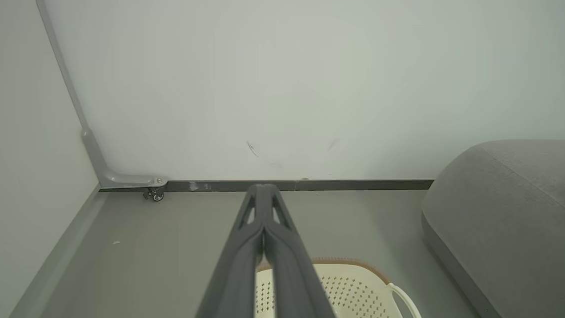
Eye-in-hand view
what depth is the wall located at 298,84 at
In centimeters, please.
71.3 centimeters

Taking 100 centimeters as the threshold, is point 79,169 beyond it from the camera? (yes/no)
no

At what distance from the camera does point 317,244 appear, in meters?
0.730 meters

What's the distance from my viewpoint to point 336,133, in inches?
32.4 inches

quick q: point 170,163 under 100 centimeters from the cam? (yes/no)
yes

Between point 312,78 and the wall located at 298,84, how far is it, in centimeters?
4.1 centimeters

